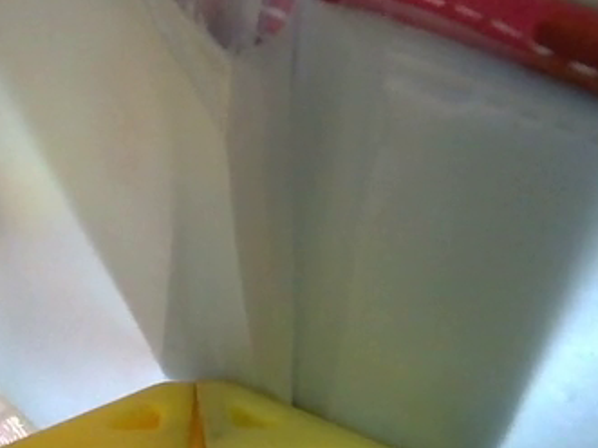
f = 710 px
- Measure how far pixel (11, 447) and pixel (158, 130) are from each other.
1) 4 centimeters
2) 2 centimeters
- 1
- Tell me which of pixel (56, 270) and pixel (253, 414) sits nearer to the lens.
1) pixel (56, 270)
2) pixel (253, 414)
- 2
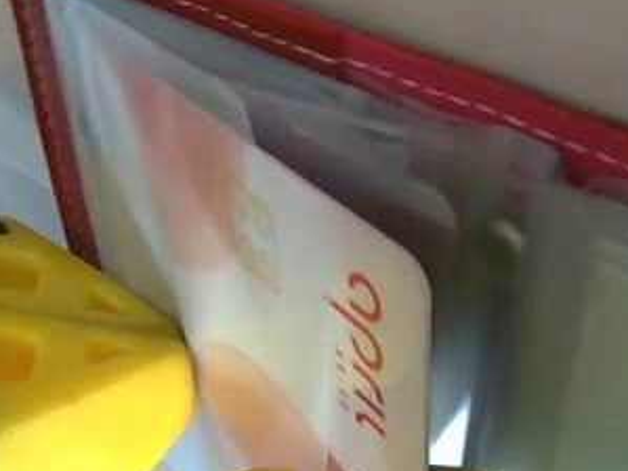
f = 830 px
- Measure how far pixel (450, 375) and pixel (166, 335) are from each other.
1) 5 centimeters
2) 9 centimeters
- 1
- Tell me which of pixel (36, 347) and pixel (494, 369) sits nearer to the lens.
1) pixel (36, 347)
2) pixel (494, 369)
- 2
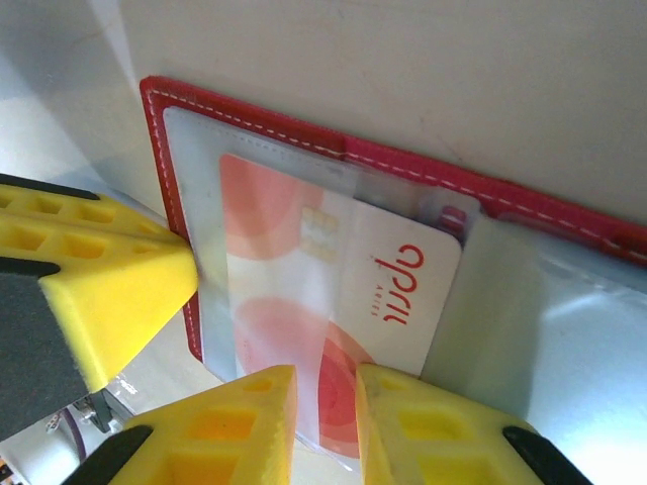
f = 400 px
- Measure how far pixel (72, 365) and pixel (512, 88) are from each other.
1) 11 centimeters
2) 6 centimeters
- 1
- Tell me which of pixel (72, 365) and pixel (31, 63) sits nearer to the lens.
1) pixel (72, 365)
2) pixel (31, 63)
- 1
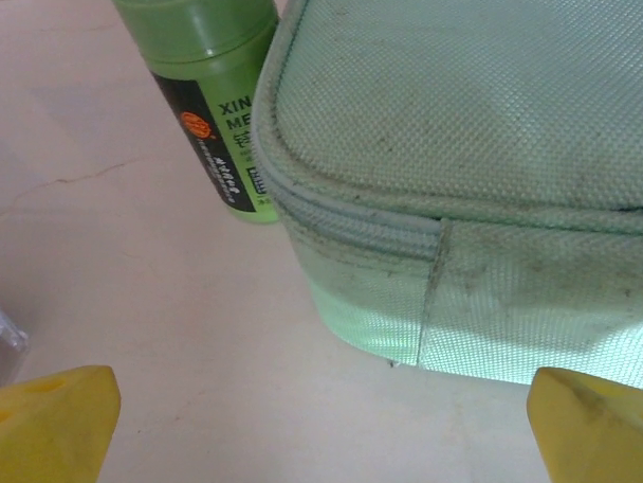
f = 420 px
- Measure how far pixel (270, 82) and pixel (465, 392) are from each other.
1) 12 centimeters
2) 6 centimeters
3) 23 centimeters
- 1
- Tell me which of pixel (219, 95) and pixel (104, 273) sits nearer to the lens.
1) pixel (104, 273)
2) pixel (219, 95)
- 2
